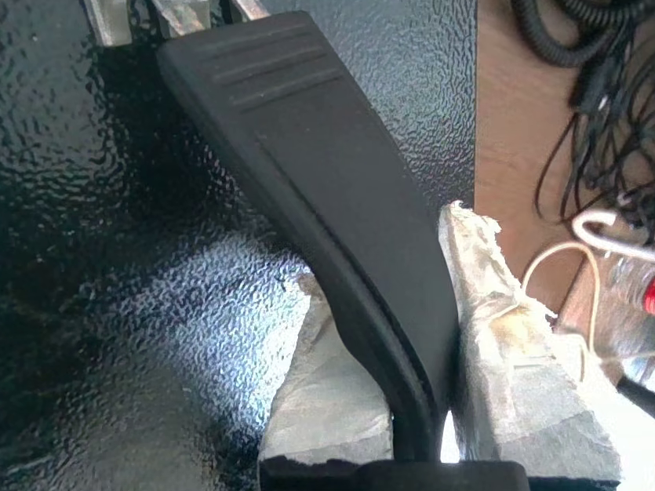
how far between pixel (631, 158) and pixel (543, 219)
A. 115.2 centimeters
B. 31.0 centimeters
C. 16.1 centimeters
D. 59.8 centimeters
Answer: C
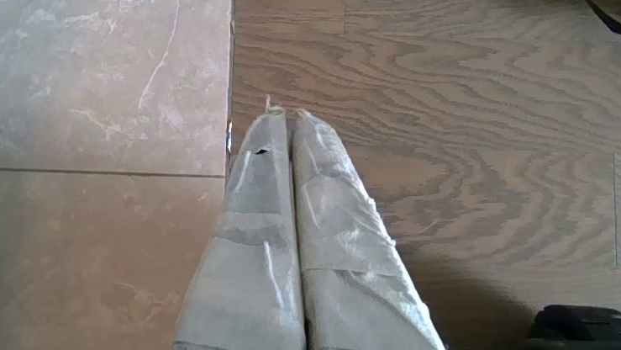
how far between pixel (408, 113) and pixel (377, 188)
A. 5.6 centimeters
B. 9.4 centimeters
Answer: B
